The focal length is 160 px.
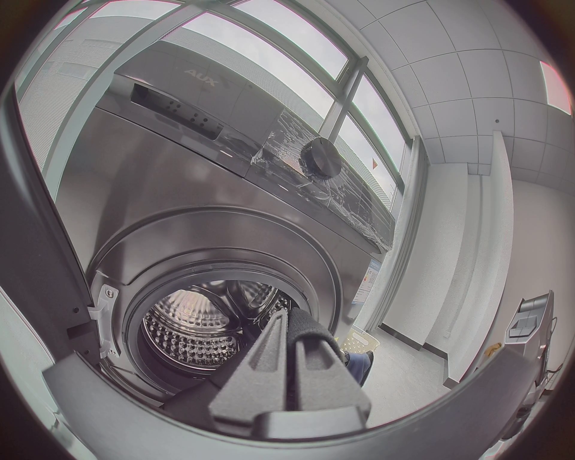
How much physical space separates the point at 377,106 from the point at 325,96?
844 mm

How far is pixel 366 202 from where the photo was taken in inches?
10.77

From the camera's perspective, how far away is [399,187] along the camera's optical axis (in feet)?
5.792

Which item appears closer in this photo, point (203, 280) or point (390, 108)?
point (203, 280)

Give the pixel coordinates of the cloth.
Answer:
(306,326)

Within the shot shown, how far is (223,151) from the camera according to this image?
14.9 cm

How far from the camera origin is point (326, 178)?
20.8 cm

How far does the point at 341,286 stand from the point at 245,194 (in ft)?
0.797

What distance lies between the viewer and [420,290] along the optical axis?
153.7 centimetres

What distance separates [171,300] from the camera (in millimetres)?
388

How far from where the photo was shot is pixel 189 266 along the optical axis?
0.520 feet

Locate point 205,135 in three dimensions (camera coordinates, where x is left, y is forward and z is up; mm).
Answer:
(86, 138, 100)

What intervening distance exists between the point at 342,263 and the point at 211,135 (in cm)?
27.3

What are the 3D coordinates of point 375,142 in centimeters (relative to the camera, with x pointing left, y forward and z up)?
(-92.0, 136.6, 90.9)

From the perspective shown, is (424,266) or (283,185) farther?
(424,266)

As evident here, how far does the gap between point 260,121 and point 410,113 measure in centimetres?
255.1

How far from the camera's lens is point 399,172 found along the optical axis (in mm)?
1801

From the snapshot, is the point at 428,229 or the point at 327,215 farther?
the point at 428,229
